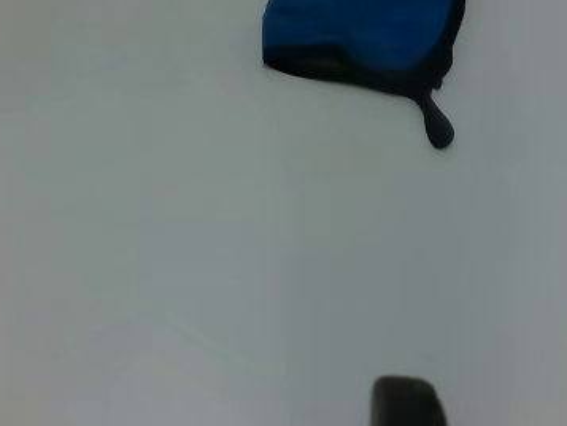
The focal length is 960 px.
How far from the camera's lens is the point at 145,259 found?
52.5 centimetres

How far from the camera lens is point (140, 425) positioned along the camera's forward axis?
48.0 cm

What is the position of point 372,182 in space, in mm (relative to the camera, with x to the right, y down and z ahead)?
(51, -18, 555)

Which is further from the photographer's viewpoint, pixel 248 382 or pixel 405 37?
pixel 405 37

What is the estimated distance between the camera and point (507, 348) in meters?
0.51

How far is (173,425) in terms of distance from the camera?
0.48 metres

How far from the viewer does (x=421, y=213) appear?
0.55m

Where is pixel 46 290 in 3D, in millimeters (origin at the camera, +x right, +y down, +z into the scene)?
(-126, 41, 513)

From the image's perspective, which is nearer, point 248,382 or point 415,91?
point 248,382

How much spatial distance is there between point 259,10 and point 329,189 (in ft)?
0.46

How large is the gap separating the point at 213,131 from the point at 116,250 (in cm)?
9.5

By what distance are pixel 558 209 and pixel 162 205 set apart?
0.728ft

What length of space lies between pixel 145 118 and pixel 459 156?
186mm

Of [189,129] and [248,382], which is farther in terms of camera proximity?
[189,129]

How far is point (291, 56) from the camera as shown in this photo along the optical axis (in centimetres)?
58.8

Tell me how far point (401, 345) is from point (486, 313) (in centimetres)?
5.0

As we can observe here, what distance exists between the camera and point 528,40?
24.08 inches

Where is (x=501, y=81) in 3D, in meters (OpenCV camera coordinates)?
(0.132, -0.080, 0.594)

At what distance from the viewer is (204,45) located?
23.63 inches

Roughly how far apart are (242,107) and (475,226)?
0.503 feet

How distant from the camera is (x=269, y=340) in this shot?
19.86 inches
